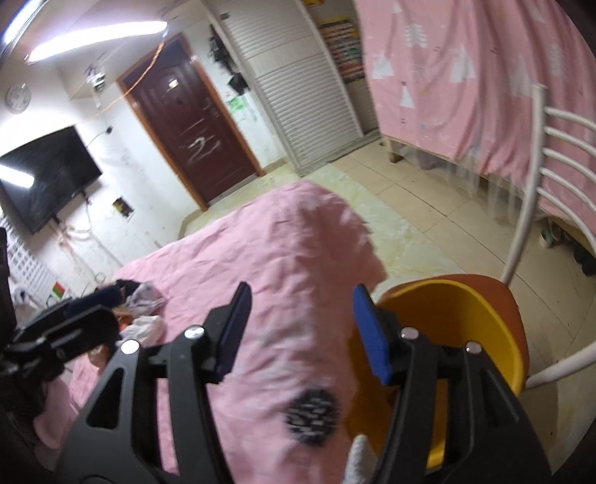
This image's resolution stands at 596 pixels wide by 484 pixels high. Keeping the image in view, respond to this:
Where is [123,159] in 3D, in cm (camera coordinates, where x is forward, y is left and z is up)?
(177.0, 187.8, 79.3)

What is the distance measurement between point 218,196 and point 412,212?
2.236 meters

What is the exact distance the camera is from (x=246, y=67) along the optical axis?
4.856 ft

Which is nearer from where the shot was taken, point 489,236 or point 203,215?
point 489,236

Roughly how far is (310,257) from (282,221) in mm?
65

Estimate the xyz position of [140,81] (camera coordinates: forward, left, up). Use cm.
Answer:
(162.4, 179.0, 169.9)

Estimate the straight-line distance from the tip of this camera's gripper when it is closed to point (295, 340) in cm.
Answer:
6.2

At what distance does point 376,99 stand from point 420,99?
0.430 m

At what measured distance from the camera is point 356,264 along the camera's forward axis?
11.52 inches

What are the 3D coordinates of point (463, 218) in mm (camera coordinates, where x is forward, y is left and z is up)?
(1030, -887, 89)

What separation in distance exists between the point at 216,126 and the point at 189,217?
3.850ft

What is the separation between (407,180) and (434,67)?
2.720 ft

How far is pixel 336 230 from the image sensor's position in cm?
30.8

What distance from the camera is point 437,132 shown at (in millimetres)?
1034

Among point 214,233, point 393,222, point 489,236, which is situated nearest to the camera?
point 214,233

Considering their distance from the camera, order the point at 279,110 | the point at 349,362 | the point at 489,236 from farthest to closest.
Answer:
the point at 279,110
the point at 489,236
the point at 349,362

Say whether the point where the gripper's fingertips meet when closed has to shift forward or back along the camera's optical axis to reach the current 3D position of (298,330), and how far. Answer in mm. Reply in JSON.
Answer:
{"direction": "forward", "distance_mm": 46}

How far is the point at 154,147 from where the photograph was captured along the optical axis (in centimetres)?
207.6

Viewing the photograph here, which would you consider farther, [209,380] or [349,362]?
[349,362]

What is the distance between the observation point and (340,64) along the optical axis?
1.686m

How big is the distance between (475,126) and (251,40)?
5.743ft

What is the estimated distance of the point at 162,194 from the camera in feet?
7.810

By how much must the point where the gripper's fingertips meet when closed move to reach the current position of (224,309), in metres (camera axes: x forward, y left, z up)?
(-0.037, 0.035, 0.004)

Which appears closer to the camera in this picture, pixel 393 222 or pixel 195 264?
pixel 195 264

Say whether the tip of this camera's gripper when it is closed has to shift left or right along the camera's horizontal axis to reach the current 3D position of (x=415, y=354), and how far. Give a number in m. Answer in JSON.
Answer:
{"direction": "right", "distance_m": 0.038}

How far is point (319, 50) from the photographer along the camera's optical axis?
1.535 meters

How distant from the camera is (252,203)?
0.373 m
